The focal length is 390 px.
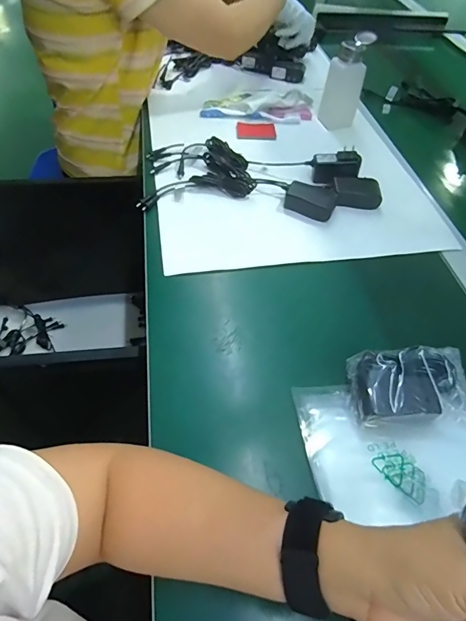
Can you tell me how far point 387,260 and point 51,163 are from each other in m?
0.924

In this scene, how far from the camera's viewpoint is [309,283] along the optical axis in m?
0.507

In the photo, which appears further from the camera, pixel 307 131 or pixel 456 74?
pixel 456 74

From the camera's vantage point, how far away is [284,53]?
2.974 ft

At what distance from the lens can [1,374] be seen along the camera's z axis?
1.713 ft

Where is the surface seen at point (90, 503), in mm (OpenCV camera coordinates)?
(-100, 135, 275)

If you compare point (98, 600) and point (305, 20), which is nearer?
point (98, 600)

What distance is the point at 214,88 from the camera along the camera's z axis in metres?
0.851

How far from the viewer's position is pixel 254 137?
0.709m

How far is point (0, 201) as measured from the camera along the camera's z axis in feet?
2.565

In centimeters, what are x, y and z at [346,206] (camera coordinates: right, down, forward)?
(17.1, -15.7, 59.0)

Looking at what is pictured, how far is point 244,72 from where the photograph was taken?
2.871 ft

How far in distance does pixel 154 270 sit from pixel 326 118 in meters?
0.489

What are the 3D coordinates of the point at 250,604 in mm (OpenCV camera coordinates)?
(13, 228, 304)

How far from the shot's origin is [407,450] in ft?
1.177

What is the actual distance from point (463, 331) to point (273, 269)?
0.243 m

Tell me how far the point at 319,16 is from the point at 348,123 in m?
0.584

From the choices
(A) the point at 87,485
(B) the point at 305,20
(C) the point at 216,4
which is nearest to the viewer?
(A) the point at 87,485

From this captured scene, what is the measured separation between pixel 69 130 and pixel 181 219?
0.370 m

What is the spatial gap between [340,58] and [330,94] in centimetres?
5.6

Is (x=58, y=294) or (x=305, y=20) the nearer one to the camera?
(x=305, y=20)

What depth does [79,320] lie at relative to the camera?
0.962 meters

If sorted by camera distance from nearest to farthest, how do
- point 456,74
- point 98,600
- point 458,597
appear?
1. point 458,597
2. point 98,600
3. point 456,74
